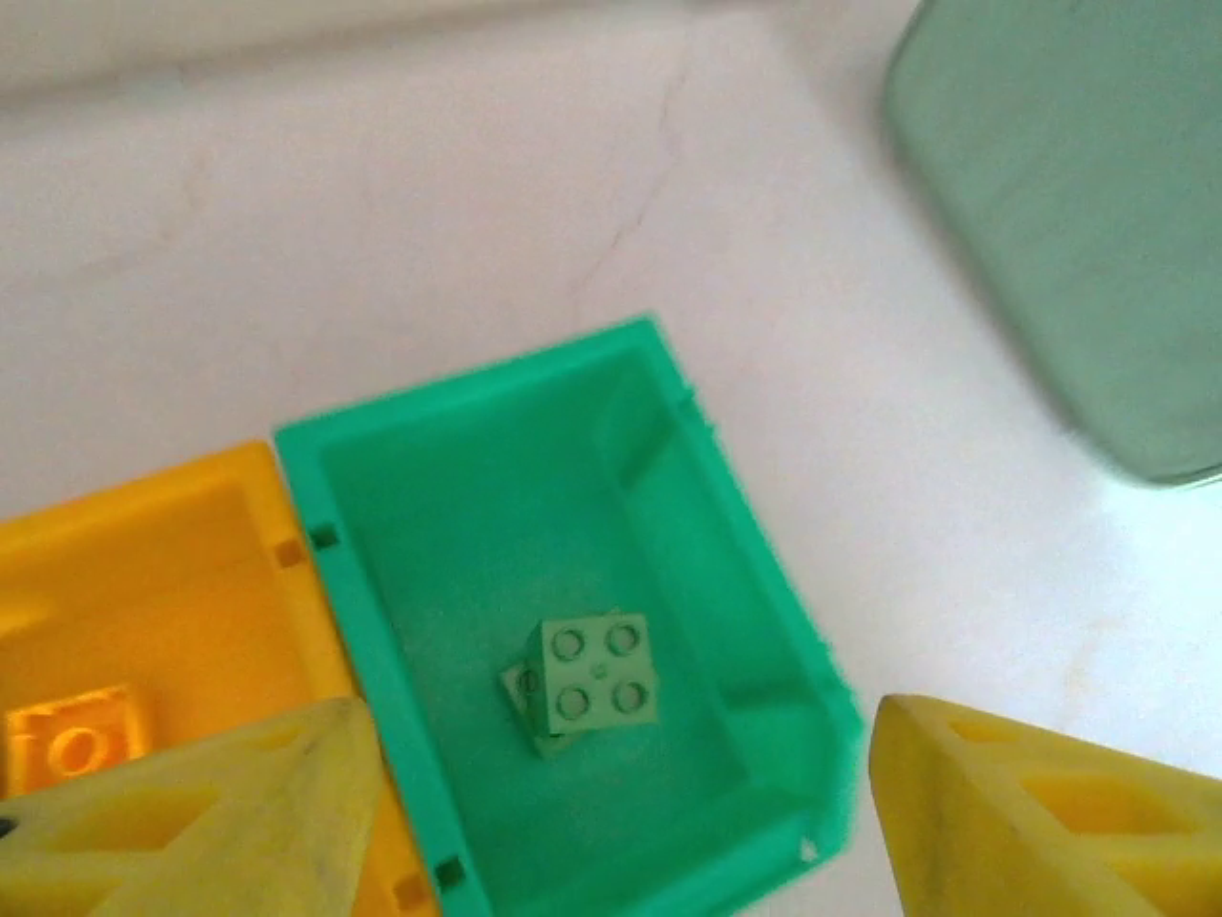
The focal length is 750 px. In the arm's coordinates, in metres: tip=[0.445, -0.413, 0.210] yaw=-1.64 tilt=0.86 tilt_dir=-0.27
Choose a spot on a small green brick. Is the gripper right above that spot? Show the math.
Small green brick: pixel (592, 673)
Going straight down, the gripper lands at: (511, 759)
Error right in the picture: about 0.019 m
Error up in the picture: about 0.022 m
Picture right, in the arm's axes = (cos(yaw), sin(yaw)) = (cos(-1.64), sin(-1.64)) = (-0.069, -0.998)
Picture up, in the arm's axes = (-sin(yaw), cos(yaw)) = (0.998, -0.069)
Move = error right * picture right + error up * picture up = 0.019 * (-0.069, -0.998) + 0.022 * (0.998, -0.069) = (0.021, -0.020) m
Target = tip + move = (0.445, -0.413) + (0.021, -0.020) = (0.466, -0.433) m
Length of the move = sqrt(0.021^2 + (-0.020)^2) = 0.029 m
Lined up (within 0.02 m)? 0.029 >= 0.02, so no
